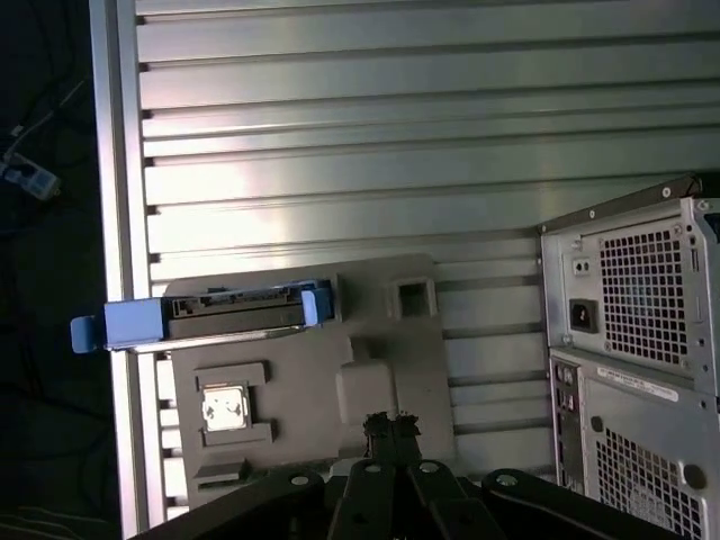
Q1. Estimate how far point (141, 98) lies from point (19, 492) in the physical scene. (Unit: centimeters) Format: JSON
A1. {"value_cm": 127.4}

Q2. Estimate how far point (313, 98) lies from point (690, 462) in the physical scene. (Unit: centimeters) Format: JSON
A2. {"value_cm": 34.7}

Q3. Estimate how far point (61, 514) lies from point (621, 267) in the physical scene. (Unit: centimeters) Format: JSON
A3. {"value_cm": 143.6}

Q4. Can you tell me which is farther away, point (690, 462) or point (313, 98)? Format: JSON
A4. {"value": "point (313, 98)"}

Q5. Along the viewing direction, how far away is point (515, 503)? (Unit: centimeters) Format: JSON
A5. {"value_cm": 10.0}

Q6. Give the range difference of point (19, 492) relative to point (621, 267). (Unit: centimeters) Format: JSON
A6. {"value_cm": 86.9}

Q7. Estimate depth: point (141, 98). (Unit: centimeters) Format: JSON
A7. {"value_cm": 36.3}

